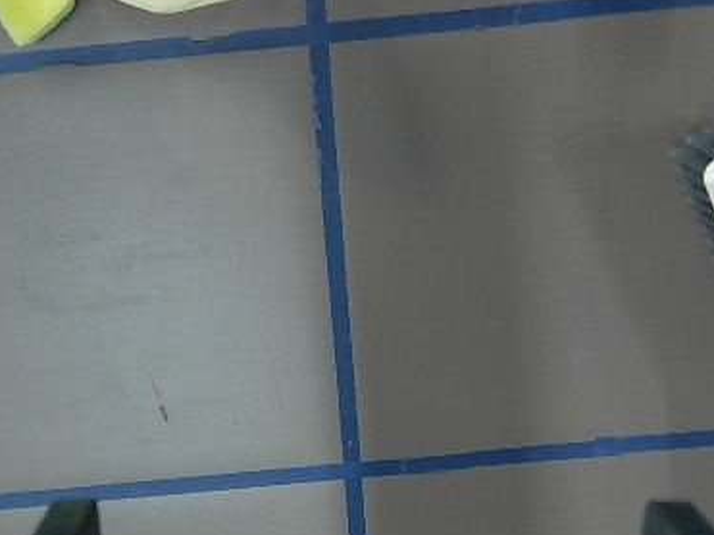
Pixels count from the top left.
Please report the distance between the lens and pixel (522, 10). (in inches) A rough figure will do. About 18 inches.
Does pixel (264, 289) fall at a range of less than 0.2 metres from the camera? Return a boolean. False
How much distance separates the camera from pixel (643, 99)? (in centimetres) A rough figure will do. About 47 centimetres.
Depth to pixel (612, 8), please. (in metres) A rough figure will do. About 0.46 metres.
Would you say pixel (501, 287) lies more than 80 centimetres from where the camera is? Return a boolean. False
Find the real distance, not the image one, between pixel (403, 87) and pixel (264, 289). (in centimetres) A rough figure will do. About 13 centimetres.
